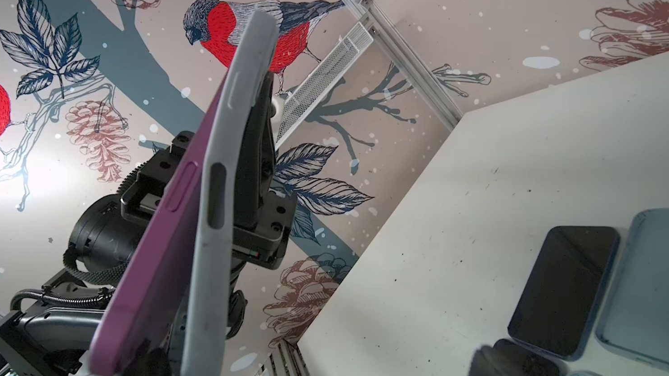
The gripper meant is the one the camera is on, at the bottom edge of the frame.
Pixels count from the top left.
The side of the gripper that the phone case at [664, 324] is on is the right.
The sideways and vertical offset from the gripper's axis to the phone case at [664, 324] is 29.0 cm to the right and 12.4 cm down.
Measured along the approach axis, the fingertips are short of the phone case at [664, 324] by 11.5 cm.
